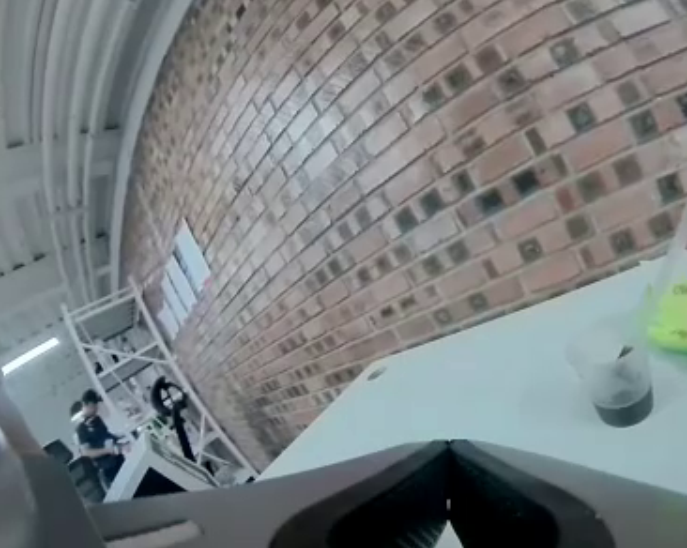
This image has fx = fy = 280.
Q1. how far the spot at column 259, row 276 from the spot at column 323, row 203
Measure in millimeters. A rough figure will do.
A1. 412

Q2. Does the spot at column 520, row 192 fall at a range of less than 600 millimetres from the camera? (Y/N)
A2. Y

Q3. nearer the camera? the spot at column 396, row 179 or the spot at column 259, row 276
A3. spot at column 396, row 179

Q4. Let me know the depth of the spot at column 323, row 203. Measure in millimeters. A rough figure will do.
A4. 750

Q5. Is the spot at column 592, row 237 less than 300 millimetres away from where the picture was taken? (Y/N)
A5. N

Q6. Is the camera more than 300 millimetres away from the spot at column 477, row 348? (Y/N)
A6. Y

